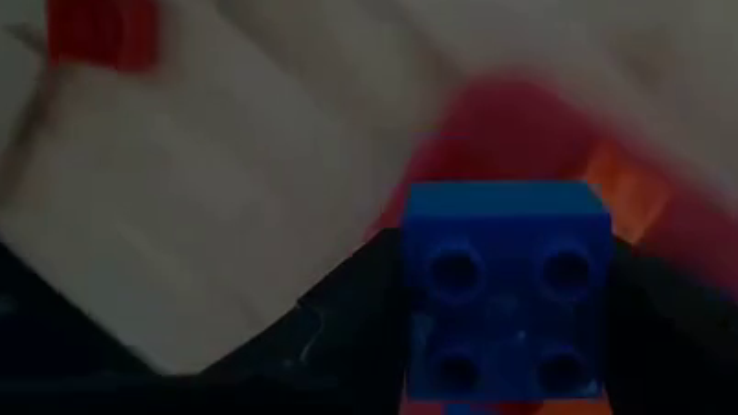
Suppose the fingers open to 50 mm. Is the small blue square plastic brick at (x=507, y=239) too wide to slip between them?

no

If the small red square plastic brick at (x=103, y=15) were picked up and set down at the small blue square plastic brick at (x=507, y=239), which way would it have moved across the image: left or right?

right

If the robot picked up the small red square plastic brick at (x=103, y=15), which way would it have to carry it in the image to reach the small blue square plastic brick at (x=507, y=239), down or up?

down

